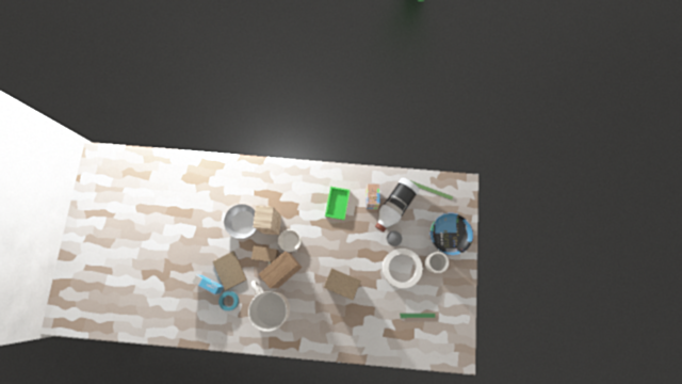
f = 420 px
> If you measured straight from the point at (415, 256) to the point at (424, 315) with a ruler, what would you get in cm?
16
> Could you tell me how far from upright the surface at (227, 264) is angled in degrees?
90
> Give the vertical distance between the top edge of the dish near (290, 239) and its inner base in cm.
2
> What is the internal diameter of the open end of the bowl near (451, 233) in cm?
11
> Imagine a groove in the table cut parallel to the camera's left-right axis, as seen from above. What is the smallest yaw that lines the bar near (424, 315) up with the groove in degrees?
1
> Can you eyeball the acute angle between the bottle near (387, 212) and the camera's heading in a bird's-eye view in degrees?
37
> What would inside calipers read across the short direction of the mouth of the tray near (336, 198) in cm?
5
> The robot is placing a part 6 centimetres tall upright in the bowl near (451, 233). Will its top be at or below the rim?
no
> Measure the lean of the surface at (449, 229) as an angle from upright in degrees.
90
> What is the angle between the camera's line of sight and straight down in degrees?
12
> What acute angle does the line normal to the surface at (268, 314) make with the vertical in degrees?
0
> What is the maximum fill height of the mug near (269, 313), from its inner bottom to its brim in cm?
8
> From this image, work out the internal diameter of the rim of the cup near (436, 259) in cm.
5
